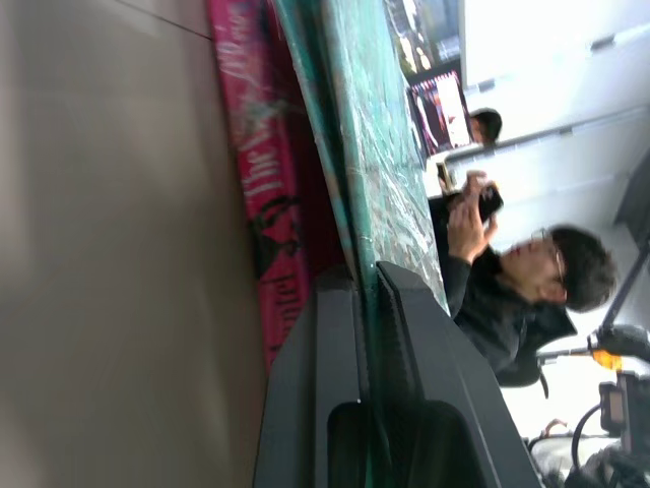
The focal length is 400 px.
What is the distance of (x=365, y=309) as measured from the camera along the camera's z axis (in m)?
0.082

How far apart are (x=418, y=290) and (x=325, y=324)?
0.021 m

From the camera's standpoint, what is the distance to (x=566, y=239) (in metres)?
1.036

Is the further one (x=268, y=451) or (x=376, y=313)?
(x=376, y=313)

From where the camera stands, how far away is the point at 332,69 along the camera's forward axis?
83 mm

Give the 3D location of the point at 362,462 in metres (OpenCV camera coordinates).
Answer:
(0.006, 0.035, 0.063)

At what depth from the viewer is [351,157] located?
0.270ft

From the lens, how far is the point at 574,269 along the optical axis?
101.0 cm

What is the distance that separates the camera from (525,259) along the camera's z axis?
3.464 ft

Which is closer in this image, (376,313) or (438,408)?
(438,408)

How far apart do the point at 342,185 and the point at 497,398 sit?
4.9 centimetres

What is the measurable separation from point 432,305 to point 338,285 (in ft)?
0.060

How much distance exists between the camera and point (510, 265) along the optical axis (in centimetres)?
106.6

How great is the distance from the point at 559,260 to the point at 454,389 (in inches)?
44.32

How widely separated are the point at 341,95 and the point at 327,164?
0.047 feet

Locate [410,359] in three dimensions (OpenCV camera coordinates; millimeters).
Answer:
(14, 19, 65)

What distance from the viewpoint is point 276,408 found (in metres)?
0.061

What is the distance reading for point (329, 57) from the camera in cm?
8.3

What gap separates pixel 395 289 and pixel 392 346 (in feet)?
0.038

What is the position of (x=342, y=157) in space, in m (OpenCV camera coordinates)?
(0.004, -0.019, 0.085)
